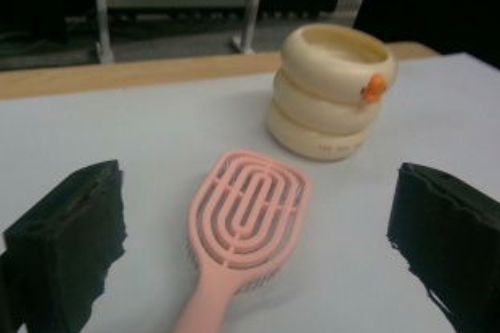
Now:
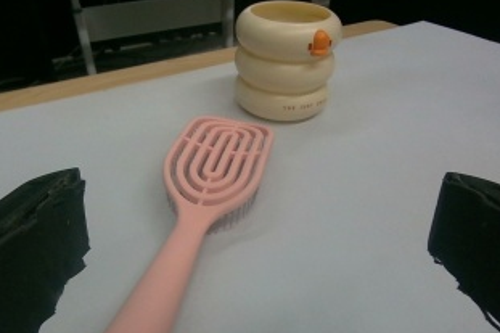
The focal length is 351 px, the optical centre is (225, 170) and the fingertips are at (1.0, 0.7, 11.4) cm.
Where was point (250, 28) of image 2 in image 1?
[298, 55]
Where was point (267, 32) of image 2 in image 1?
[317, 66]
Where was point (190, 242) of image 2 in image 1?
[213, 316]
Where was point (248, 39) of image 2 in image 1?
[294, 67]
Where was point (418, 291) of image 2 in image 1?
out of view
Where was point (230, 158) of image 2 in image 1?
[262, 211]
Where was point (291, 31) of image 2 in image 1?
[344, 69]
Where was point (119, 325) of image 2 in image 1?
out of view
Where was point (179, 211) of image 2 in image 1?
[201, 269]
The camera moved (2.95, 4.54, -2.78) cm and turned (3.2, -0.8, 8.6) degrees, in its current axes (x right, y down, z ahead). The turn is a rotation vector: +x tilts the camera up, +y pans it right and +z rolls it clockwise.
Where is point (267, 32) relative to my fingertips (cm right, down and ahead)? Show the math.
In image 1: (317, 66)
Lens distortion: small
Without the rotation = (317, 66) rotated by (-3.2, 0.8, -8.6) degrees = (306, 74)
Parallax in y = 74 - 32 = 42 px
Pixels from centre = 74 - 170 = -96 px
Depth = (focal length * move down - pixels from centre * move ahead) / parallax = (351 * 4.54 - (-96) * (-2.78)) / 42 = (1593.54 - 266.88) / 42 = 1326.66 / 42 = 31.6 cm
Right of the camera = (x - centre x) * depth / focal length = (267 - 225) * 31.6 / 351 = 3.8 cm
Down from the camera = (y - centre y) * depth / focal length = (32 - 170) * 31.6 / 351 = -12.4 cm
Offset = (right, down, depth) - fingertips = (3.8, -12.4, 31.6) - (1.0, 0.7, 11.4) = (2.8, -13.1, 20.2) cm
Between the fingers? no
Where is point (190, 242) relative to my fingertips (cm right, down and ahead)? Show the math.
In image 1: (213, 316)
Lens distortion: small
Without the rotation = (213, 316) rotated by (-3.2, 0.8, -8.6) degrees = (242, 339)
Parallax in y = 339 - 242 = 97 px
Pixels from centre = 339 - 170 = 169 px
Depth = (focal length * move down - pixels from centre * move ahead) / parallax = (351 * 4.54 - 169 * (-2.78)) / 97 = (1593.54 - (-469.82)) / 97 = 2063.36 / 97 = 21.3 cm
Right of the camera = (x - centre x) * depth / focal length = (190 - 225) * 21.3 / 351 = -2.1 cm
Down from the camera = (y - centre y) * depth / focal length = (242 - 170) * 21.3 / 351 = 4.4 cm
Offset = (right, down, depth) - fingertips = (-2.1, 4.4, 21.3) - (1.0, 0.7, 11.4) = (-3.1, 3.7, 9.9) cm
Between the fingers? no
